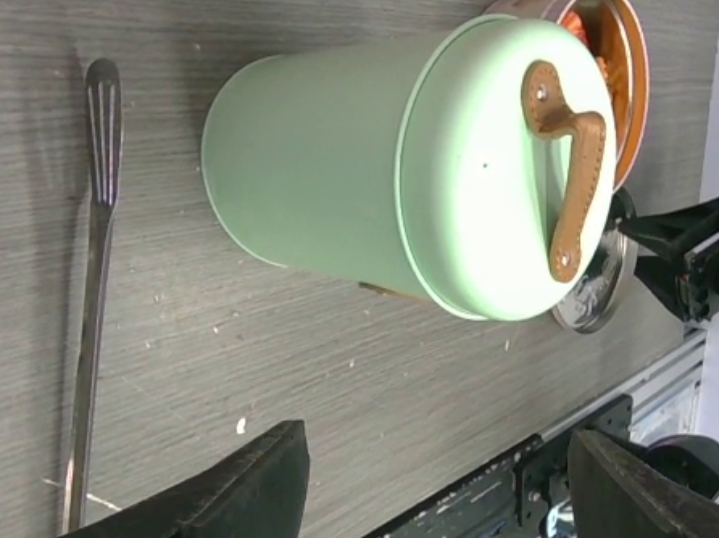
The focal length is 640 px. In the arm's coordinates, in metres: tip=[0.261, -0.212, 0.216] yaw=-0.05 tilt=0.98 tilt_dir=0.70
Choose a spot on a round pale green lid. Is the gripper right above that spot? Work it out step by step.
Round pale green lid: at (479, 182)
Spot straight below the gripper: (105, 314)
Offset right in the picture ≈ 0.060 m
Offset up in the picture ≈ 0.058 m
Picture right, in the arm's axes = (cos(yaw), sin(yaw)) = (cos(-0.05), sin(-0.05)) = (0.999, -0.050)
Picture up, in the arm's axes = (-sin(yaw), cos(yaw)) = (0.050, 0.999)
Move = offset right * picture right + offset up * picture up = 0.060 * (0.999, -0.050) + 0.058 * (0.050, 0.999) = (0.063, 0.055) m
Target = tip + move = (0.261, -0.212) + (0.063, 0.055) = (0.324, -0.157) m
Distance to move = sqrt(0.063^2 + 0.055^2) = 0.084 m
Lined up (within 0.02 m)? 0.084 >= 0.02, so no
